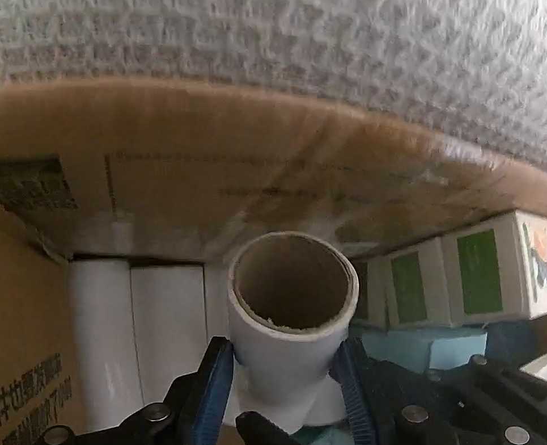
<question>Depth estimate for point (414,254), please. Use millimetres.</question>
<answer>The estimated depth of point (414,254) from the camera is 186 mm.</answer>
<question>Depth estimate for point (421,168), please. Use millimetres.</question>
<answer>The estimated depth of point (421,168) from the camera is 94 mm.</answer>
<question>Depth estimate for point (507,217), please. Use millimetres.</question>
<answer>The estimated depth of point (507,217) from the camera is 134 mm.</answer>
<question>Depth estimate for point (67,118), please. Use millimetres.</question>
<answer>The estimated depth of point (67,118) from the camera is 57 mm.</answer>
